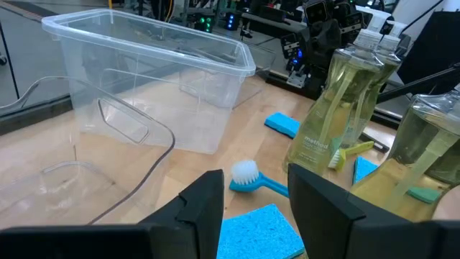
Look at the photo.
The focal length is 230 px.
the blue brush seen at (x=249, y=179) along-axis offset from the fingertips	0.162 m.
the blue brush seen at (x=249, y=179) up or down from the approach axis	Down.
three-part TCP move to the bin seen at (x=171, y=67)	0.085 m to the left, 0.032 m up, 0.197 m forward.
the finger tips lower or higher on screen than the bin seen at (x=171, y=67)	Lower.
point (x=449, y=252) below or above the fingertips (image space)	Below.
